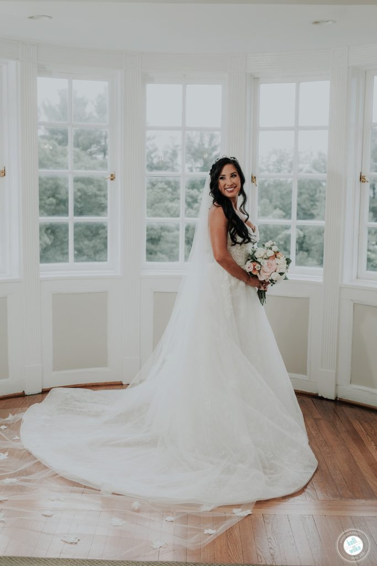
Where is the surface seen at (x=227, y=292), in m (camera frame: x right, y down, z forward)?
(0.24, 0.06, 3.85)

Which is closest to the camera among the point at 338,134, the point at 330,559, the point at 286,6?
the point at 330,559

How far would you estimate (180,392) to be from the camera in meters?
3.72

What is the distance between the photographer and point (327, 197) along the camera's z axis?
15.7ft

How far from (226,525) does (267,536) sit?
201 millimetres

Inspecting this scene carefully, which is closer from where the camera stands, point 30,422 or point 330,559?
point 330,559

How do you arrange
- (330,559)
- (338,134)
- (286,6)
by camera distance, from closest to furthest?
(330,559) < (286,6) < (338,134)

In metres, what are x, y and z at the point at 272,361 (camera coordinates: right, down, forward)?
(0.53, 0.49, 3.90)

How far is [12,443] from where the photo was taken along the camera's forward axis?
383cm

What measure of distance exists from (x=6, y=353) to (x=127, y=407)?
1.29m

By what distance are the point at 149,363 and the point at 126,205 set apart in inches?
57.4

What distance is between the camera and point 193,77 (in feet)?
16.6

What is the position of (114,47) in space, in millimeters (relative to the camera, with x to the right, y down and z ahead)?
(-568, -1807, 4730)

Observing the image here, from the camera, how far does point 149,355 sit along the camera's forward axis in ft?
16.9

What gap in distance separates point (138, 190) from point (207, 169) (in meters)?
0.63

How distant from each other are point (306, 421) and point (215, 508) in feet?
5.05

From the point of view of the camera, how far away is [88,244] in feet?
16.8

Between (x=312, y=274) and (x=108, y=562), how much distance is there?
3.07 metres

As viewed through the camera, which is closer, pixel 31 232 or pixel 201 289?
pixel 201 289

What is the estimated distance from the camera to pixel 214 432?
3.54 metres

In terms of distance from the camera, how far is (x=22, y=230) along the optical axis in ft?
15.5

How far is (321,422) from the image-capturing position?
4.41 m

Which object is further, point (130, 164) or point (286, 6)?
point (130, 164)
